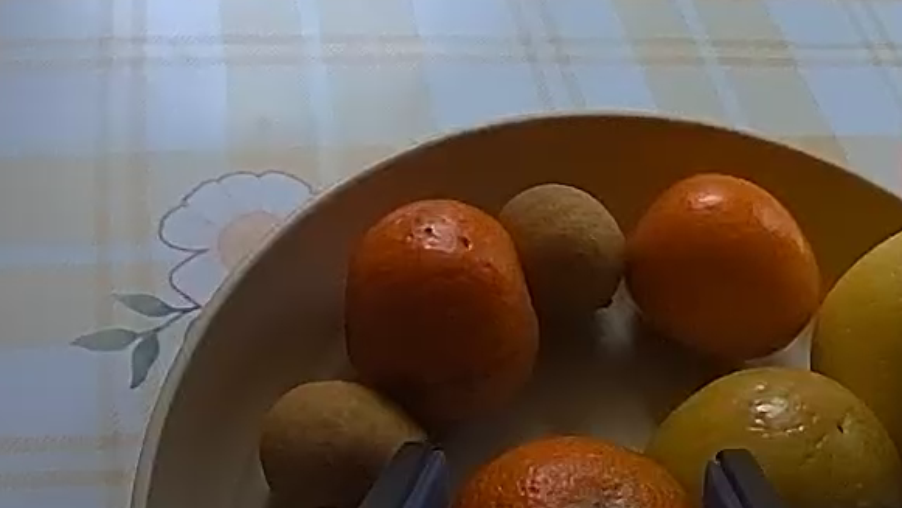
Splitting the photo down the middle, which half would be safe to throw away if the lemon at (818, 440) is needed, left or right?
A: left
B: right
A
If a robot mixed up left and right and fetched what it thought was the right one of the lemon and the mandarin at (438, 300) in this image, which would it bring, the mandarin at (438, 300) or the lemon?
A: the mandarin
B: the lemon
A
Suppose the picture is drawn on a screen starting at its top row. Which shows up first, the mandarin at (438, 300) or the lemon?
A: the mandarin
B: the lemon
A
